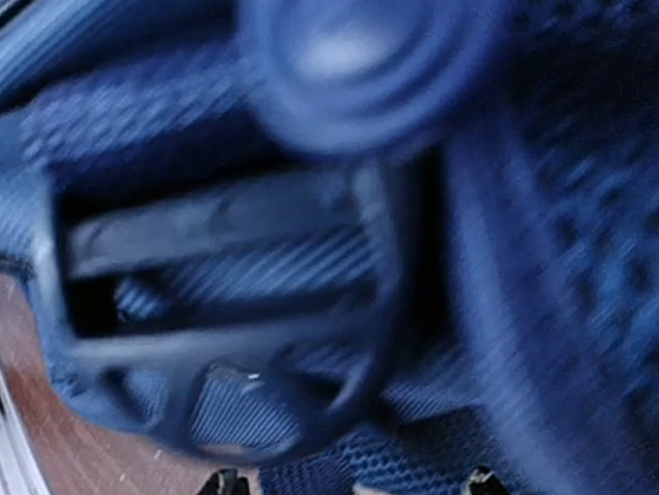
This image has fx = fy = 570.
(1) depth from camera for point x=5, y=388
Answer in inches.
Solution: About 17.4 inches.
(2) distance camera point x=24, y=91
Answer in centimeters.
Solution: About 6.0 centimeters.
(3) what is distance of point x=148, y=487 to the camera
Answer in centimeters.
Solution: About 26.2 centimeters.
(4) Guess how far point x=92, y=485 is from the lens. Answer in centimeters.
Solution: About 29.1 centimeters.
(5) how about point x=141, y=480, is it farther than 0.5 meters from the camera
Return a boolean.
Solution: False
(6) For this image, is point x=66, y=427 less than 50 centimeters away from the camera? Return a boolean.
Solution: True
